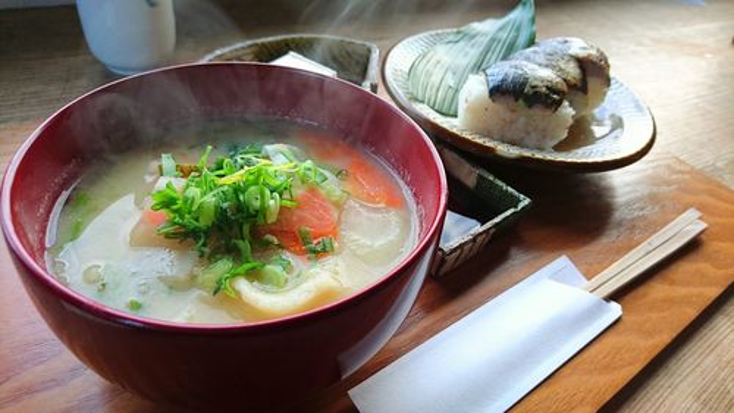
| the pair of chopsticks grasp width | 10 millimeters |
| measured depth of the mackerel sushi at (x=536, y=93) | 424 millimeters |
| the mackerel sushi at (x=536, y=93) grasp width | 48 millimeters |
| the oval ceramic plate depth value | 425 millimeters |
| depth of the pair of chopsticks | 379 millimeters |
